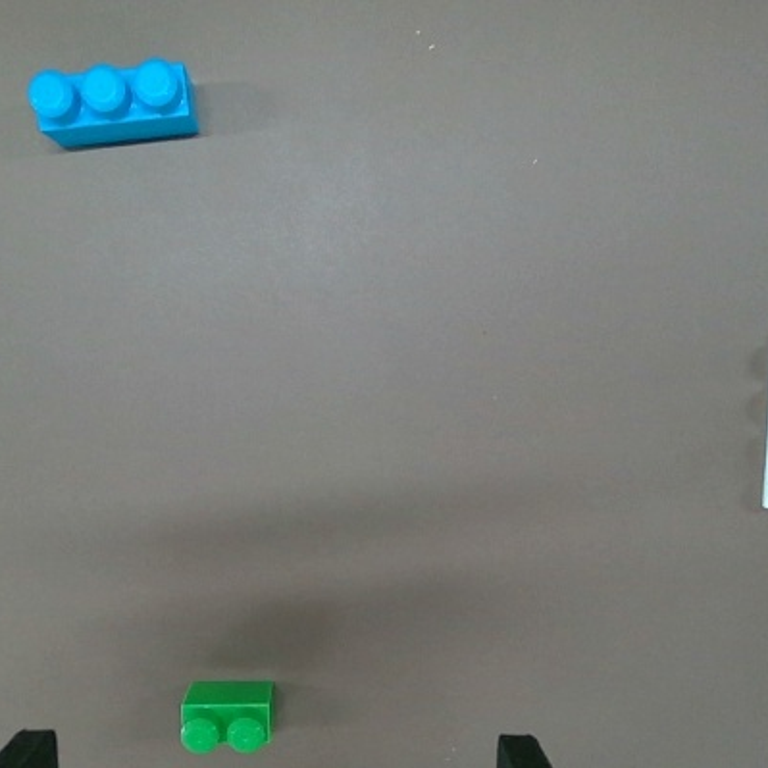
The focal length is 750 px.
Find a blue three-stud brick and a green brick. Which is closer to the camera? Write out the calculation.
Blue three-stud brick: pixel (110, 104), depth ≈ 45.1 cm
Green brick: pixel (220, 711), depth ≈ 52.8 cm
Comparison: 45.1 < 52.8
Closer: blue three-stud brick
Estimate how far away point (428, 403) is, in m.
0.531
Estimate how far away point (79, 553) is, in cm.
54.6
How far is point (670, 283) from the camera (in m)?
0.520
